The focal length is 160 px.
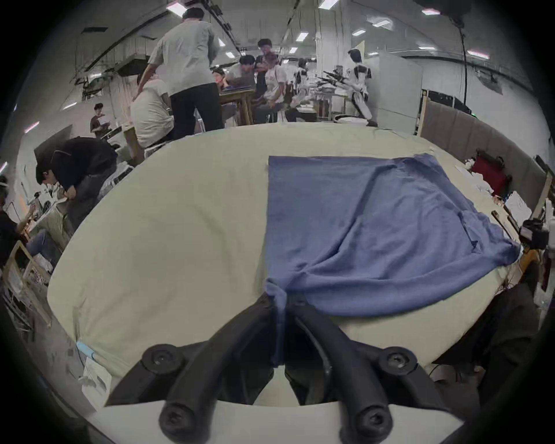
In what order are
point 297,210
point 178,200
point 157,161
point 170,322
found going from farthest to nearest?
1. point 157,161
2. point 178,200
3. point 297,210
4. point 170,322

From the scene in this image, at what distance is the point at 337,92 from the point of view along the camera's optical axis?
2.761m

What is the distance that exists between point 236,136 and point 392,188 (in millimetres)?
719

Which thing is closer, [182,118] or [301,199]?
[301,199]

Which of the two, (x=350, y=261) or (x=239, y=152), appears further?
(x=239, y=152)

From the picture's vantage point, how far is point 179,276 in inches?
7.39

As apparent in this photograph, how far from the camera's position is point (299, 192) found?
30.4 cm

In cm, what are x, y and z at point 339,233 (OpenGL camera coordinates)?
(8.5, -1.5, -21.8)

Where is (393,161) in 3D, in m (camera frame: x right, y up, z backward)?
(0.366, 0.195, -0.416)

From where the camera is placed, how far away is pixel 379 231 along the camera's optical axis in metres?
0.210

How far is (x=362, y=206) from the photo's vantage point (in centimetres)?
25.6

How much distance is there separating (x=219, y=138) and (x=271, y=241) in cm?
72.7

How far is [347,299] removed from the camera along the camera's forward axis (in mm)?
139

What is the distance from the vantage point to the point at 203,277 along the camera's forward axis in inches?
7.37

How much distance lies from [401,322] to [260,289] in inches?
6.41

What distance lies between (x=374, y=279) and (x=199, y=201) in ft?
1.079

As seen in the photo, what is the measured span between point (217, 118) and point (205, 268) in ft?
4.738

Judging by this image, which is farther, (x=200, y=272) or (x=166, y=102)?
(x=166, y=102)

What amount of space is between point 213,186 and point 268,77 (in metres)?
2.271

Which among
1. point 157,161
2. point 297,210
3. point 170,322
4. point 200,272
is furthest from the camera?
point 157,161

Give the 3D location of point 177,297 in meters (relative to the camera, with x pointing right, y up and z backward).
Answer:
(-0.124, -0.093, -0.165)

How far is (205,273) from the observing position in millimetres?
192

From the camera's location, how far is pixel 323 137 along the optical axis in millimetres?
622
